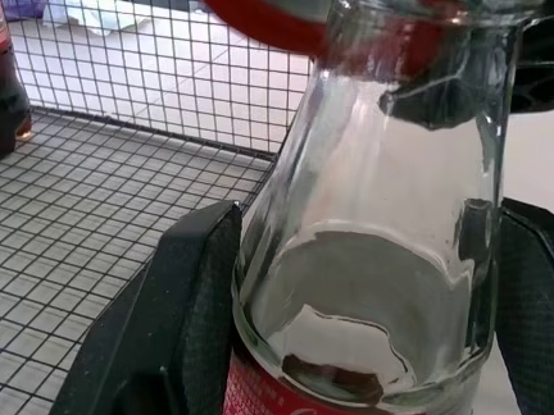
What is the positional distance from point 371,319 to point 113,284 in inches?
7.52

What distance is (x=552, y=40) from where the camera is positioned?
0.100 metres

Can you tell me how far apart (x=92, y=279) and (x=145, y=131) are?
0.151 metres

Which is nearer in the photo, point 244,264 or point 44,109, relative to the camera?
point 244,264

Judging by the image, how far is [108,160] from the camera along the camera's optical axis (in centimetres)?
33.6

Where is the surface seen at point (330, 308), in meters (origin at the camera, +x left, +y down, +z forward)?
(-0.008, 0.015, 0.078)

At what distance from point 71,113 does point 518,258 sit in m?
0.367

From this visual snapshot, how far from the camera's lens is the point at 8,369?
0.206 metres

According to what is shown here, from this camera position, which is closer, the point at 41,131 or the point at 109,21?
the point at 41,131

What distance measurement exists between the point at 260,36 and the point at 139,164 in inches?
10.76

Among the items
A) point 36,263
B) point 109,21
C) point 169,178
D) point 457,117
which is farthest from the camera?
point 109,21

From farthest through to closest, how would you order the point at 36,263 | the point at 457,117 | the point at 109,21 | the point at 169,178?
1. the point at 109,21
2. the point at 169,178
3. the point at 36,263
4. the point at 457,117

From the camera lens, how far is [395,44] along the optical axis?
6.9 centimetres

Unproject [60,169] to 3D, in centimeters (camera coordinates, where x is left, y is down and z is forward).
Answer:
(13.5, -2.4, 32.7)

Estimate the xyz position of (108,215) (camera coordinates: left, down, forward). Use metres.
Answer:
(0.093, 0.004, 0.289)

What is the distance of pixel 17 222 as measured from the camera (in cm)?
28.1

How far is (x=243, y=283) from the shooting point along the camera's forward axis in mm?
86

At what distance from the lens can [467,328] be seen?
0.078 metres

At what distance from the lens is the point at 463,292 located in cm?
7.7

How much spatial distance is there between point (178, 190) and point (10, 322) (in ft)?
0.385

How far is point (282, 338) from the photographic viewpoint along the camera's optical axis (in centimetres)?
7.9

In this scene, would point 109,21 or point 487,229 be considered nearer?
point 487,229
